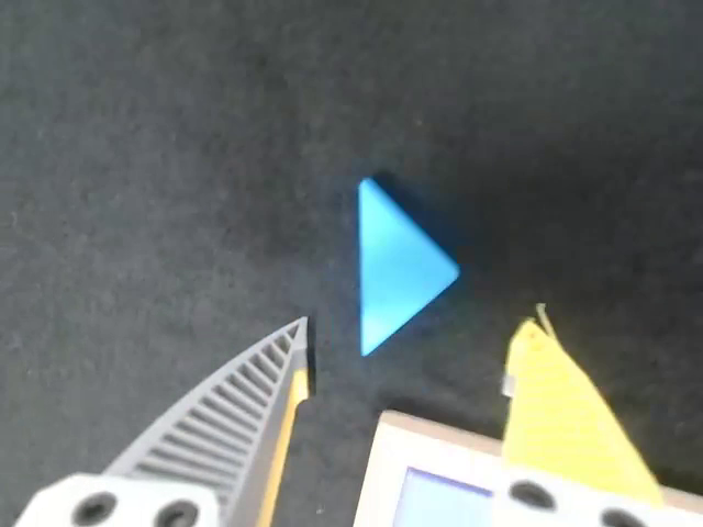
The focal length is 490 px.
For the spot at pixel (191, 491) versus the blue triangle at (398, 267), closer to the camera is the spot at pixel (191, 491).
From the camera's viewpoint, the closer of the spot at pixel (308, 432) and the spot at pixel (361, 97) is the spot at pixel (361, 97).
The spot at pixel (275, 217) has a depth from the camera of 6 inches.
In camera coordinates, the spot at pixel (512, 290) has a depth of 6 inches.
